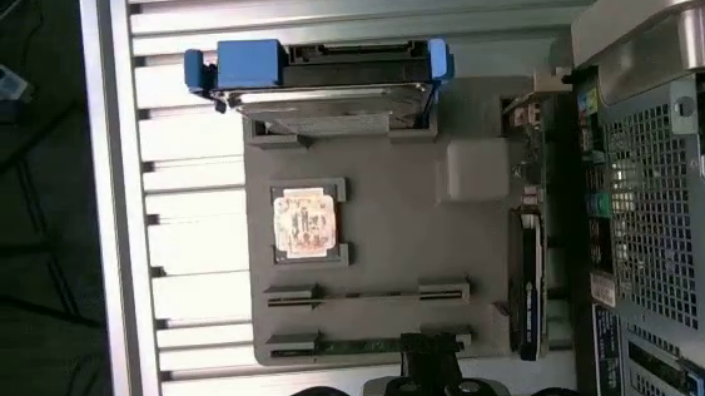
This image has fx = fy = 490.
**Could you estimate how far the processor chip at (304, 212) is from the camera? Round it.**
0.35 m.

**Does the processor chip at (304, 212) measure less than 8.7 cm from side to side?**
Yes.

